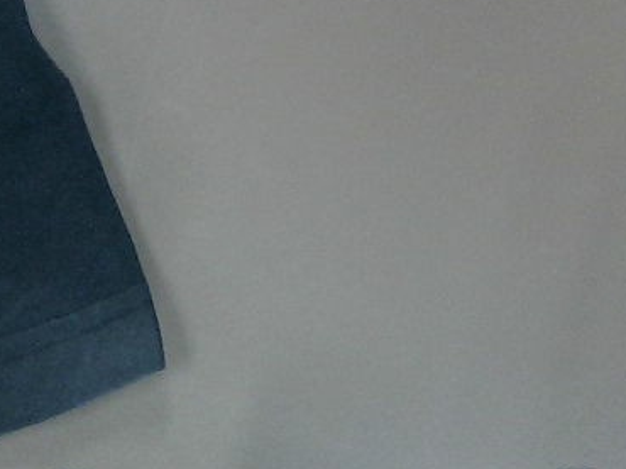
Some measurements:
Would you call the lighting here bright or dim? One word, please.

Dim

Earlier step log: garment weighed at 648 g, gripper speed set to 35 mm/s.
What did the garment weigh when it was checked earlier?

648 g

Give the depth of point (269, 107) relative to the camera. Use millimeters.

299 millimetres

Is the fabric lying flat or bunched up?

Lying flat

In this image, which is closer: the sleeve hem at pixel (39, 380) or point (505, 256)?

The sleeve hem at pixel (39, 380)

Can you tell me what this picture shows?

A dark blue piece of fabric with a hemmed edge lies at the left on a plain, pale grey surface.

